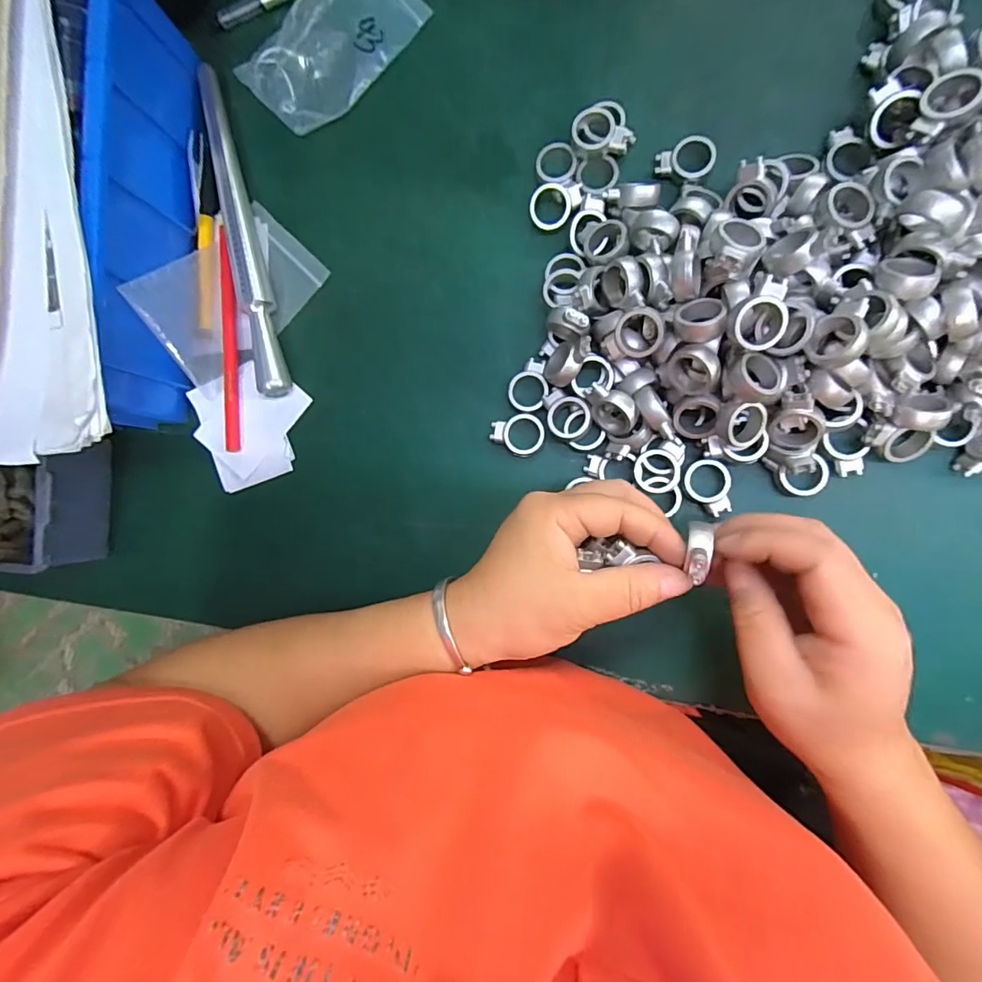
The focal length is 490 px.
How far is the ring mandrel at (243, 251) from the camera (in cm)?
33.8
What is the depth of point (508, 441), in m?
0.306
